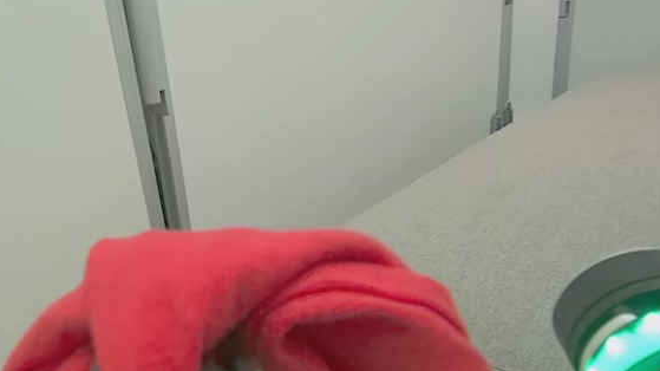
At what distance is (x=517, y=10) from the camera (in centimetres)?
161.3

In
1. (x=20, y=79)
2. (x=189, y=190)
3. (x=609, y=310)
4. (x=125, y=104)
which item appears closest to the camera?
(x=609, y=310)

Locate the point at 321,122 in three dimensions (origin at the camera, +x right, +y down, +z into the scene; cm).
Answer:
(-1.7, -10.9, 105.1)

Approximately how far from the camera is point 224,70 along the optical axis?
2.766ft

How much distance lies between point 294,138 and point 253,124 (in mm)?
108

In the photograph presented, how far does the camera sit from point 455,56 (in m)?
1.413

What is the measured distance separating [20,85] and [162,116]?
207 mm

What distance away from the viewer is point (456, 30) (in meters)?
1.397

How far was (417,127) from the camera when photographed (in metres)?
1.331

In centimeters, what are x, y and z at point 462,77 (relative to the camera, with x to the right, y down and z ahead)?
(29.0, -24.1, 146.4)

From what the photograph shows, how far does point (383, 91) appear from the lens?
3.923ft

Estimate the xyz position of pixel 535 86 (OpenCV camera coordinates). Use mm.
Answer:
(509, -245, 1678)

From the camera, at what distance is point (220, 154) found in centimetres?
86.0

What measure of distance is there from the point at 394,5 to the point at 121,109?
64.1cm

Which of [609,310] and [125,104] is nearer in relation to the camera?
[609,310]

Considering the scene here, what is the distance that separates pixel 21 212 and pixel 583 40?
55.07 inches

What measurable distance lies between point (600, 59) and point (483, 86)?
0.260m

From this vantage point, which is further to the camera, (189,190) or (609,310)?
(189,190)

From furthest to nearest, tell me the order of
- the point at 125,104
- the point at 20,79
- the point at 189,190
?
the point at 189,190, the point at 125,104, the point at 20,79

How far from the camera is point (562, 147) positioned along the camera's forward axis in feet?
2.608

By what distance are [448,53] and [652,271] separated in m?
1.266

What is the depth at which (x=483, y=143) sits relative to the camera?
2.915ft
